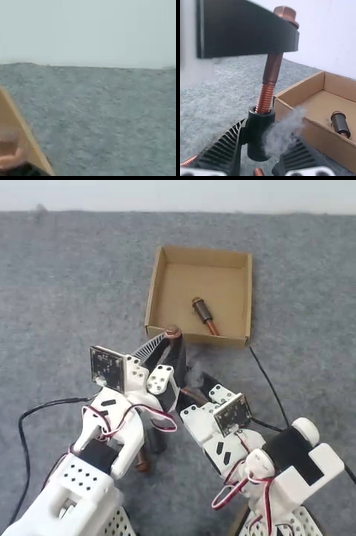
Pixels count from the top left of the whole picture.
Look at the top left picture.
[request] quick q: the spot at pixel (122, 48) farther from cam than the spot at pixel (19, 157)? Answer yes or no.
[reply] Yes
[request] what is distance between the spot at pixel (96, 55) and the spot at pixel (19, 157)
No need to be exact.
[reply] Approximately 22 inches.
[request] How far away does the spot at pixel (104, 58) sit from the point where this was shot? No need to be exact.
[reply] About 27 inches from the camera.
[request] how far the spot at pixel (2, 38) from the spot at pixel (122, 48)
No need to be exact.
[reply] My estimate is 10 inches.
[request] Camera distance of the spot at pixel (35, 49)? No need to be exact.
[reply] About 23 inches from the camera.
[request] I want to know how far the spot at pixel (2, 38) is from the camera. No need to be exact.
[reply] That's 21 inches.
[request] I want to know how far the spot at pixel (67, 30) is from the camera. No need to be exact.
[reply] I'd say 24 inches.
